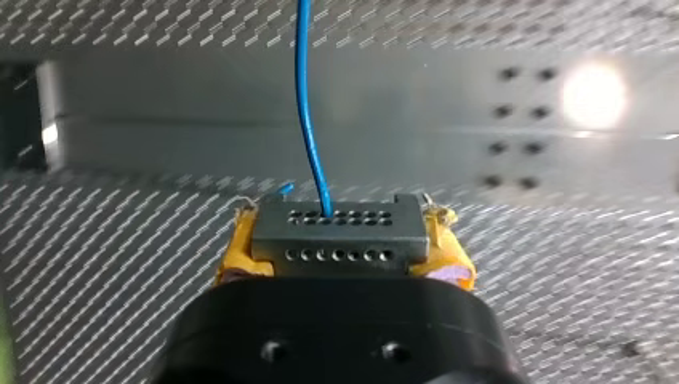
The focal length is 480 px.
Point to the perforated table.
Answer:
[120,264]

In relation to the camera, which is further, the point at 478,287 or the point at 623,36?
the point at 478,287

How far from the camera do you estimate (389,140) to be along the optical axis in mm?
449

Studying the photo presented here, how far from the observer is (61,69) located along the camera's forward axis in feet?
1.535

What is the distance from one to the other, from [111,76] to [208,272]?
0.709ft

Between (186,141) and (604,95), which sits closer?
(604,95)

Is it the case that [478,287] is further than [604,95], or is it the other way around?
[478,287]

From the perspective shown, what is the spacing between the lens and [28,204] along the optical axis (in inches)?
20.34

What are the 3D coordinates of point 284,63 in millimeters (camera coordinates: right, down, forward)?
(-52, -130, 441)

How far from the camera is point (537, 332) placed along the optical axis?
0.483 m

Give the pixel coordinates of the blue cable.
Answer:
(305, 103)

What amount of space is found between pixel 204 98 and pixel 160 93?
43 millimetres

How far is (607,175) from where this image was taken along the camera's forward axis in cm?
43.2

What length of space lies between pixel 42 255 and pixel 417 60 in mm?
448

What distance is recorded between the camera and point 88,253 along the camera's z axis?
1.709 ft

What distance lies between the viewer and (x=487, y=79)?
42.2cm

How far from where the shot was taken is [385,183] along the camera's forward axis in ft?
1.513

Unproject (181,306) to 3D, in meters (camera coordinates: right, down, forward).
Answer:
(-0.174, 0.110, 0.526)

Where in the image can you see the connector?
(337,229)

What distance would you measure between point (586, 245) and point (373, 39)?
0.897 ft
